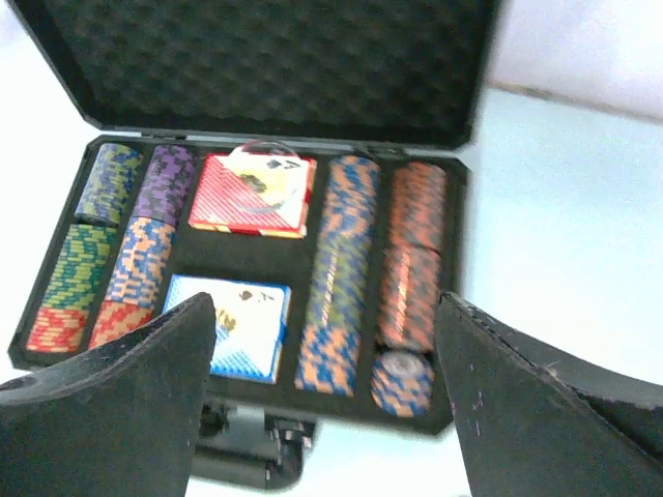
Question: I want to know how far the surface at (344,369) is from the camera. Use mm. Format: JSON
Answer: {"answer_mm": 289}

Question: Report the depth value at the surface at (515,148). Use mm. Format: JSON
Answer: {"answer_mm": 407}

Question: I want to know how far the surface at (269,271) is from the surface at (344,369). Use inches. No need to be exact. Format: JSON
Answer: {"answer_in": 4}

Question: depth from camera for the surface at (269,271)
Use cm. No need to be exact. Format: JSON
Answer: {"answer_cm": 33}

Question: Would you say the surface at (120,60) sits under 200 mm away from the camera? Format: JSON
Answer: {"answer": false}

